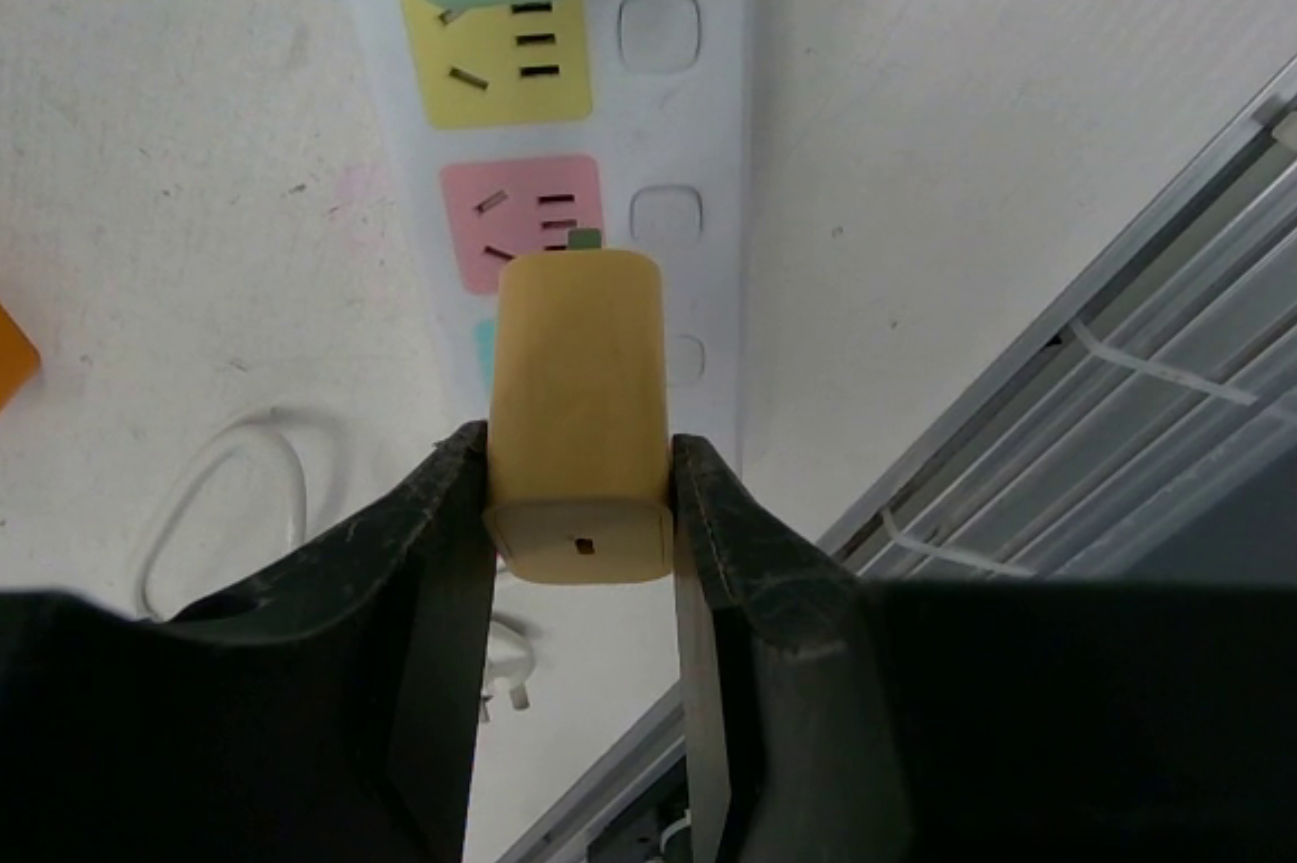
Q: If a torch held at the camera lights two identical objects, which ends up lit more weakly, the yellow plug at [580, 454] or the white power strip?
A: The white power strip
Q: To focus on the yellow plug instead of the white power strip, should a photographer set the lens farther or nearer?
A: Nearer
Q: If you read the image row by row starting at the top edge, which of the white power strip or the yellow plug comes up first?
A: The white power strip
